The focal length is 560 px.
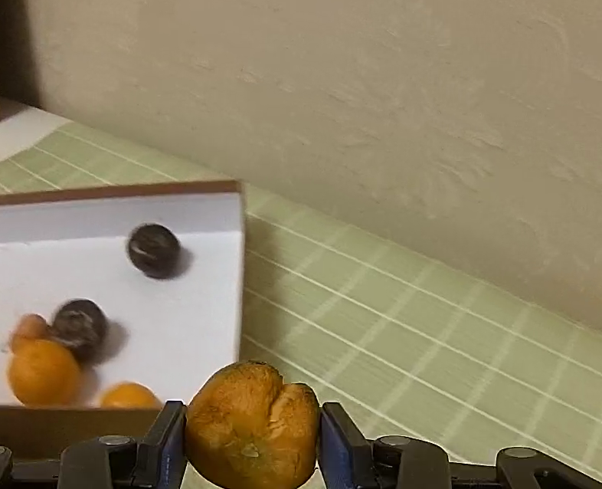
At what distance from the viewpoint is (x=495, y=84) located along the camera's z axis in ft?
1.151

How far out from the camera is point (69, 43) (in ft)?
2.017

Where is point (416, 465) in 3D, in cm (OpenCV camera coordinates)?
(2.0, 3.6, 8.8)

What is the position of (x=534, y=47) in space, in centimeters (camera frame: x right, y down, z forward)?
(14.6, -12.3, 32.2)

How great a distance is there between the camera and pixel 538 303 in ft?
1.298

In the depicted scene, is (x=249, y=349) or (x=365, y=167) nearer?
(x=249, y=349)

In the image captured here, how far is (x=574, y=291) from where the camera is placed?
1.230ft

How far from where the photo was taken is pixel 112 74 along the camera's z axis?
1.931ft

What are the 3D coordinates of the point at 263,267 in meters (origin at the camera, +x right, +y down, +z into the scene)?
(-0.026, 0.016, 0.410)

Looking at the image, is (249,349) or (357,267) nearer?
(249,349)

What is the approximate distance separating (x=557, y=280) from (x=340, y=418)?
0.313 metres

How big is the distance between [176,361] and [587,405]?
24.8cm

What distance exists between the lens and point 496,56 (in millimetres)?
341

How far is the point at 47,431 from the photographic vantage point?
25.2 cm

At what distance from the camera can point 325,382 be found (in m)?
0.320

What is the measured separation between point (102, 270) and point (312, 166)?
19.3 centimetres

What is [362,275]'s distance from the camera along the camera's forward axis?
401 mm

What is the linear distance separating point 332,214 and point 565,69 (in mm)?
238

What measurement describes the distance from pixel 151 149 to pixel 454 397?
0.398 meters

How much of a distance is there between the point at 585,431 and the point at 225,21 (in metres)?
0.411

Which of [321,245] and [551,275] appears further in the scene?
[321,245]

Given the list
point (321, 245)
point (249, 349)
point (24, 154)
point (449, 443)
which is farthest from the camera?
point (24, 154)

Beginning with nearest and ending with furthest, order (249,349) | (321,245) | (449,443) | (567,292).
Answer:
(449,443), (249,349), (567,292), (321,245)
